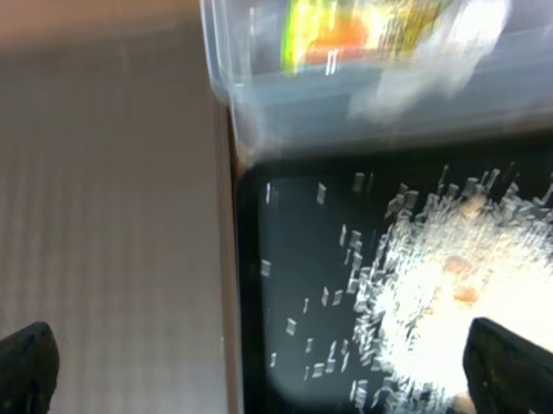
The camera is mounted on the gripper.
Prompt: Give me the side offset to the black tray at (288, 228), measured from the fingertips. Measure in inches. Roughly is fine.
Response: right 1 in

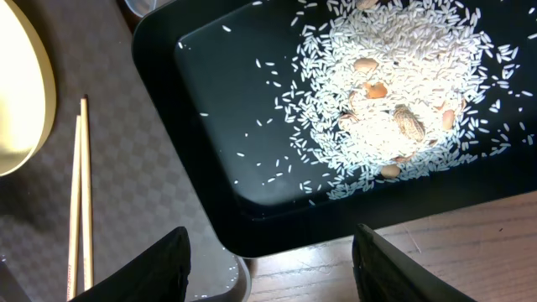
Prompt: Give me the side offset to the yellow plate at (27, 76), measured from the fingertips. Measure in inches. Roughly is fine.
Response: left 9 in

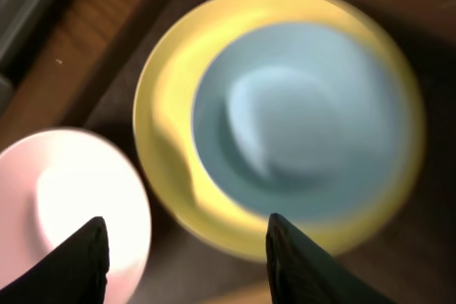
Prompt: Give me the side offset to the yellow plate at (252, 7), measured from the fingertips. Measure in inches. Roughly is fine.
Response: right 2 in

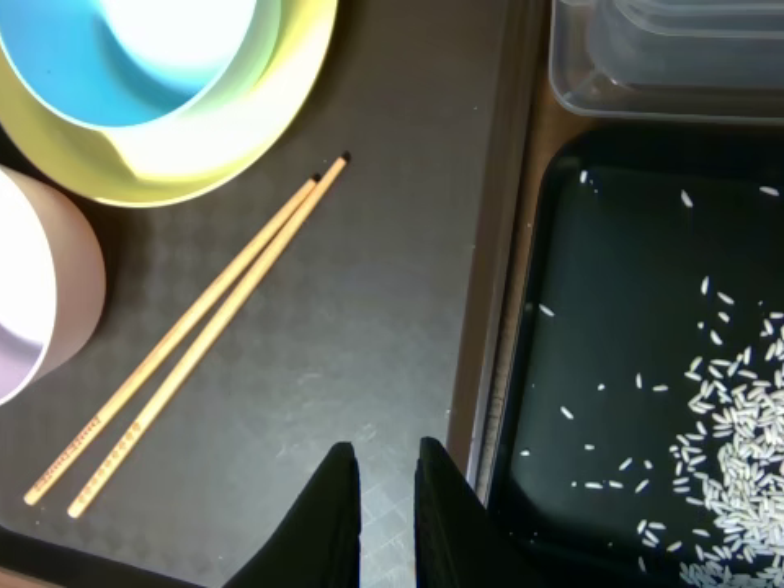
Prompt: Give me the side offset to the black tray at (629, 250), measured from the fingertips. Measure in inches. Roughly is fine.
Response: right 4 in

